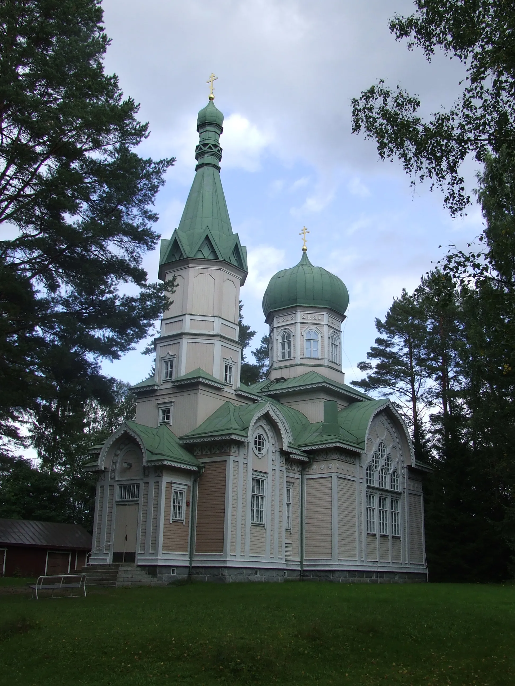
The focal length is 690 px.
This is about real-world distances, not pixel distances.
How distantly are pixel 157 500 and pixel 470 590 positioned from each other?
9.74 metres

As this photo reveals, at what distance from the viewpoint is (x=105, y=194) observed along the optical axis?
1605cm

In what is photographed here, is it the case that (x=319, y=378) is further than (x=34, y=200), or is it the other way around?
(x=319, y=378)

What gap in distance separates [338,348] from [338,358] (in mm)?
472

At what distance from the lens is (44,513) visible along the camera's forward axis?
3422 centimetres

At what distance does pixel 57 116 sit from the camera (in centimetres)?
1413

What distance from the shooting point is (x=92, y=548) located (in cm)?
2380

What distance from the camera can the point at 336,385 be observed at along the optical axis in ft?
95.8

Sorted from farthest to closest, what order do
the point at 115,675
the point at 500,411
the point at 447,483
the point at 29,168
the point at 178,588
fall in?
1. the point at 447,483
2. the point at 500,411
3. the point at 178,588
4. the point at 29,168
5. the point at 115,675

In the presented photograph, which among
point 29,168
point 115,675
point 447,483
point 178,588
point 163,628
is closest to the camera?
point 115,675

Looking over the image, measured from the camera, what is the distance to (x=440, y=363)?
3603 cm

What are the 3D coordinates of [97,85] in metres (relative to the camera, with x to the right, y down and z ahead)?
(-3.47, -5.58, 15.04)

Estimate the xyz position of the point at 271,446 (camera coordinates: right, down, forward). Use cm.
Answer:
(47, 358, 2392)

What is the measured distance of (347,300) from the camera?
33156 millimetres

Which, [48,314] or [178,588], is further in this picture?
[178,588]

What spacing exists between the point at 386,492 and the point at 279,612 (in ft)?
48.9

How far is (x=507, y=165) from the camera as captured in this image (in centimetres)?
1335

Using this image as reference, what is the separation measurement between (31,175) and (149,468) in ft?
34.5

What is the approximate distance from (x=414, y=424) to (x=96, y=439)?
17.3 meters

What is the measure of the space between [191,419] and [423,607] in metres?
11.1

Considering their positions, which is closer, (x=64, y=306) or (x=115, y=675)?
(x=115, y=675)

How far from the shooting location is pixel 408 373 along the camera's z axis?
37.2 m

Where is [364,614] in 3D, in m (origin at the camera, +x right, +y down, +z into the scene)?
(2.13, 5.41, 13.83)
